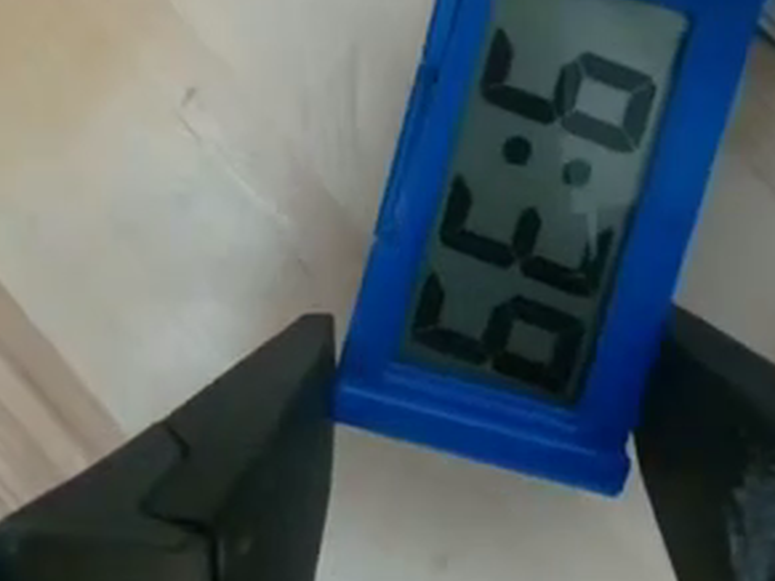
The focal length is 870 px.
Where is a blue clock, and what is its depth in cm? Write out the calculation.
Position in the image: (560, 182)
Edge pixels: (397, 144), (693, 224)
Size in the image = sqrt((693 - 397)^2 + (224 - 144)^2) = 307 px
Actual size: about 3.4 cm
Depth = focal length * actual size / size in the image = 870 * 3.4 / 307 = 9.6 cm
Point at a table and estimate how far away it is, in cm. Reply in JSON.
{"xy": [86, 209], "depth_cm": 12.2}
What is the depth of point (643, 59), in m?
0.10
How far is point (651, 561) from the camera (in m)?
0.12
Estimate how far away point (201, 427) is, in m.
0.07
